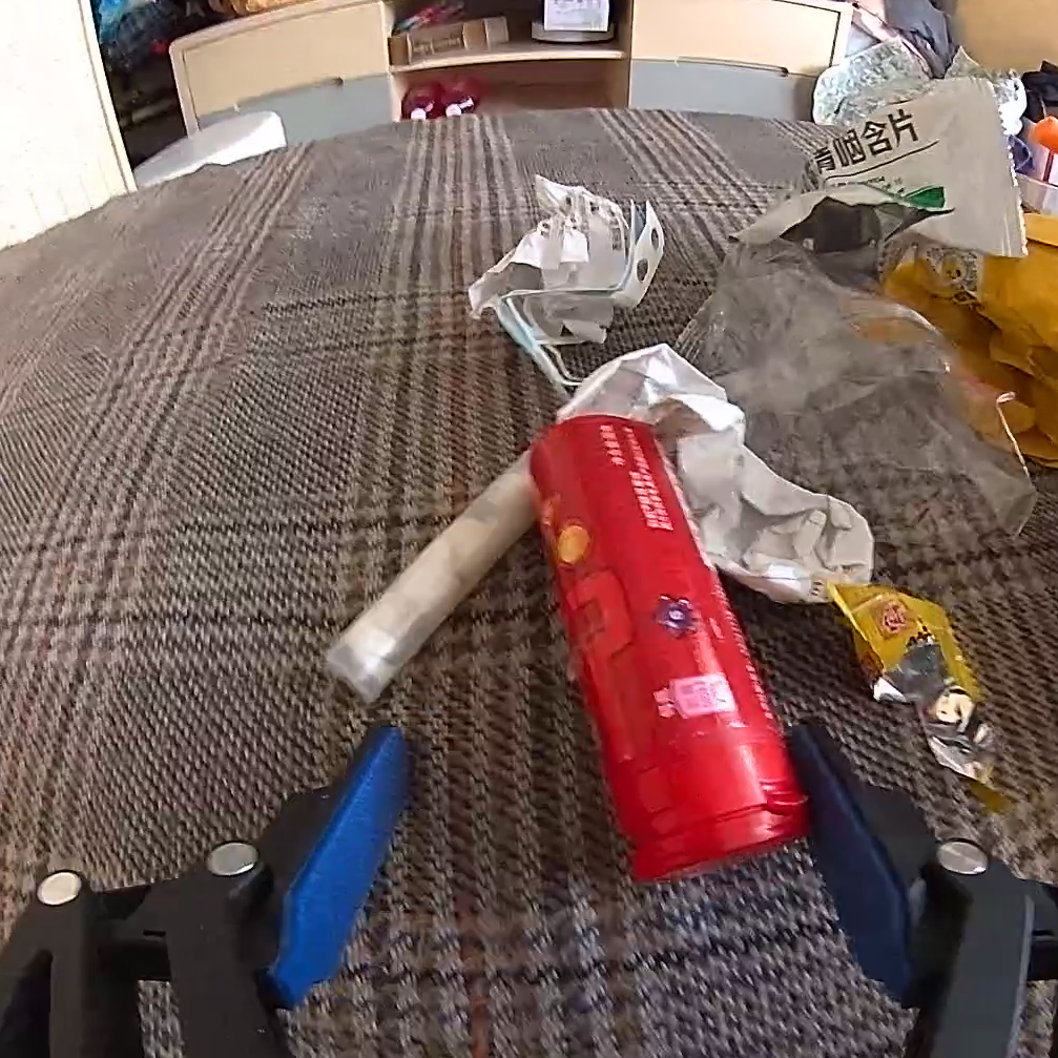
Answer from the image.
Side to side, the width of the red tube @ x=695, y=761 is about 28 millimetres.
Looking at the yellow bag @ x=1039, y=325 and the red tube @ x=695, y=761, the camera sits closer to the red tube.
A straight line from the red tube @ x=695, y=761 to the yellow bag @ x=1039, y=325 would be 149 millimetres long.
